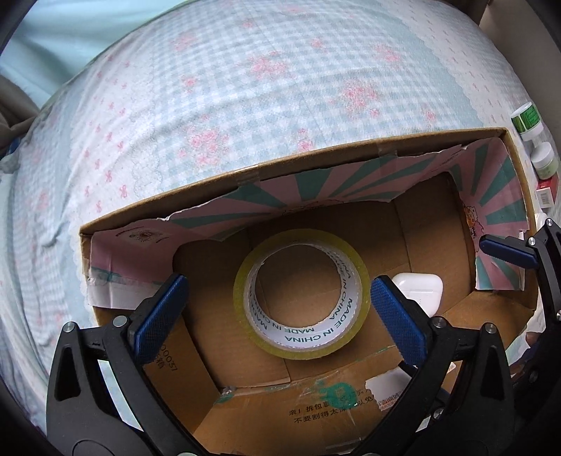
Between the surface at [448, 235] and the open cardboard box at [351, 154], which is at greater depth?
surface at [448, 235]

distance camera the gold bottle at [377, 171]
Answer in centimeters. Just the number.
can't see any gold bottle

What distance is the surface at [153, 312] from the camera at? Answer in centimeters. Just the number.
7.4

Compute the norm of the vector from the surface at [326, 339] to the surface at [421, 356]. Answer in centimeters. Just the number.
8.9

